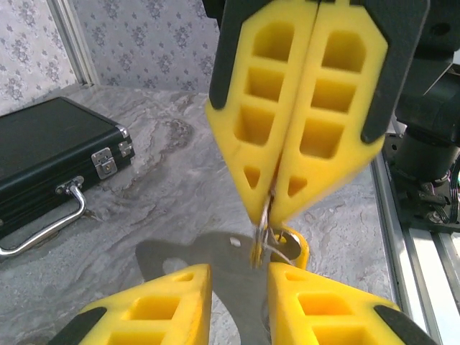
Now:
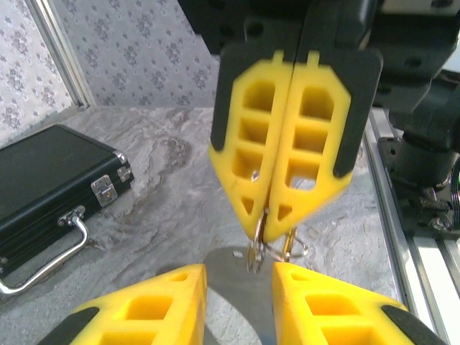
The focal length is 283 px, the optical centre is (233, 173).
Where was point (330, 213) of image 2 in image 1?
[329, 200]
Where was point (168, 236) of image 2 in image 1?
[165, 211]
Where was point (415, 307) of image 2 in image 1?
[406, 294]
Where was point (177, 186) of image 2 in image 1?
[178, 165]
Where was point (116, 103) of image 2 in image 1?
[121, 84]
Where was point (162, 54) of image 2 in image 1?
[170, 38]
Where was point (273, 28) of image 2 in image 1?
moved
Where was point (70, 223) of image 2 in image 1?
[68, 191]
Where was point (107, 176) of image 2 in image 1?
[108, 149]
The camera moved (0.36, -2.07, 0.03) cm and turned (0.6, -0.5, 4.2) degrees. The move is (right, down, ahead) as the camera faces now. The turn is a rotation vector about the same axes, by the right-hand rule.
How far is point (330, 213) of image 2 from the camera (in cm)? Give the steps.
Same point in image 1: (329, 200)
Lens distortion: small
With the camera's turn undone = (329, 200) rotated by (-0.6, 0.5, -4.2) degrees = (334, 196)
Disparity in y = 196 - 213 = -17 px
Pixels from centre = 196 - 173 = 23 px
Depth = (focal length × move down - pixels from centre × move ahead) / disparity = (283 × (-2.07) - 23 × 0.03) / (-17) = (-585.81 - 0.69) / (-17) = -586.5 / (-17) = 34.5 cm
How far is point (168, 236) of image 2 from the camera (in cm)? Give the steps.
Same point in image 1: (165, 211)
Lens distortion: small
With the camera's turn undone = (165, 211) rotated by (-0.6, 0.5, -4.2) degrees = (171, 219)
Disparity in y = 219 - 236 = -17 px
Pixels from centre = 219 - 173 = 46 px
Depth = (focal length × move down - pixels from centre × move ahead) / disparity = (283 × (-2.07) - 46 × 0.03) / (-17) = (-585.81 - 1.38) / (-17) = -587.19 / (-17) = 34.5 cm
